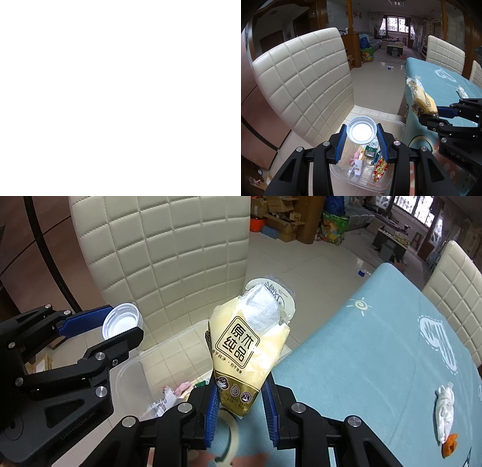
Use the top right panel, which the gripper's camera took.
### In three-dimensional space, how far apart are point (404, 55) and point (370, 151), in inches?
I'd say 135 inches.

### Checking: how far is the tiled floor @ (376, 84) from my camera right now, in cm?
Maybe 164 centimeters.

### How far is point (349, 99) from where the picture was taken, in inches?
That's 22 inches.

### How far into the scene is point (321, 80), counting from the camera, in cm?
Around 33 centimeters.

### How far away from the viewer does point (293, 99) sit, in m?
It's about 0.23 meters away.

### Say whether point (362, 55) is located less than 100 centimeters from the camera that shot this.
no

